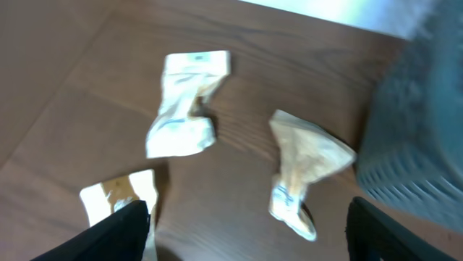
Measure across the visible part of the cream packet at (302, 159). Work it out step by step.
True size ≈ 17.5 cm
Edge pixels: (275, 217), (318, 126)
Apparent size = √((318 - 275)² + (217 - 126)²) = 101 px
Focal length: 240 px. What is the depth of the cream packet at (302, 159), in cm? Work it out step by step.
Distance = focal length × true size / apparent size = 240 × 17.5 / 101 = 41.6 cm
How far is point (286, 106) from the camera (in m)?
0.466
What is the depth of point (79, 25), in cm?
59.4
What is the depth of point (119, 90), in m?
0.514
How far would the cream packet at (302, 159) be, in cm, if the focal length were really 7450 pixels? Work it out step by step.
Distance = focal length × true size / apparent size = 7450 × 17.5 / 101 = 1290.8 cm
